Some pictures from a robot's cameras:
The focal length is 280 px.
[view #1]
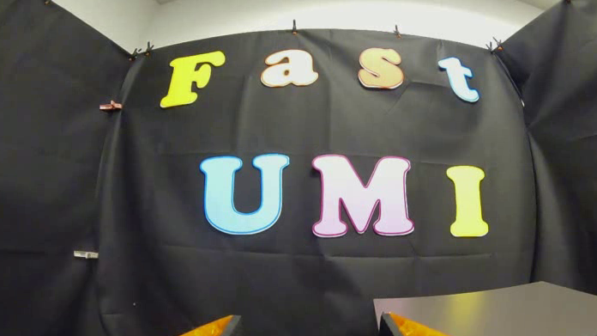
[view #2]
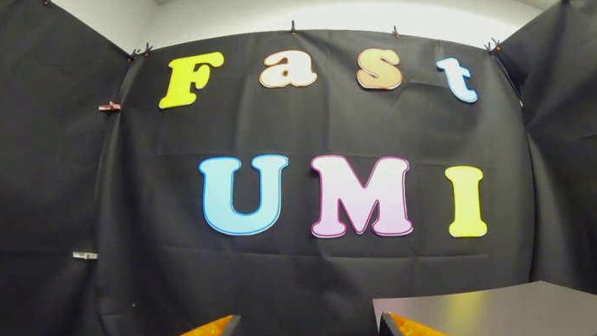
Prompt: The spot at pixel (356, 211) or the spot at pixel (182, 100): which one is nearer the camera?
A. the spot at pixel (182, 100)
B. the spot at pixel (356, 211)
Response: B

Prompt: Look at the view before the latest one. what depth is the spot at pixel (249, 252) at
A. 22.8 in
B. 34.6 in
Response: B

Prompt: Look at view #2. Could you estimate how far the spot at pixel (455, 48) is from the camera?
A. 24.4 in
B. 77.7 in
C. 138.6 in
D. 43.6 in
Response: D

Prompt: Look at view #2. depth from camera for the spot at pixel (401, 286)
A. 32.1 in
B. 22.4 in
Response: A

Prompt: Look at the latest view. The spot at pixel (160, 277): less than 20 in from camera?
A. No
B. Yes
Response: A

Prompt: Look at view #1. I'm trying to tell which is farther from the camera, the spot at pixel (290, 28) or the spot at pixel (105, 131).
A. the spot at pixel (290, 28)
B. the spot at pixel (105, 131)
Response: A

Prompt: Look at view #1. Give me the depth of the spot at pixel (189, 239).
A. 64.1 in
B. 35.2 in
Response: B

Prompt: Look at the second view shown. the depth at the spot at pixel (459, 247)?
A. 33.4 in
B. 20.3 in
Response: A

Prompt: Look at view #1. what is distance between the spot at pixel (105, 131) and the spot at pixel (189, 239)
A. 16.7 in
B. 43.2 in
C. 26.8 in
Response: C

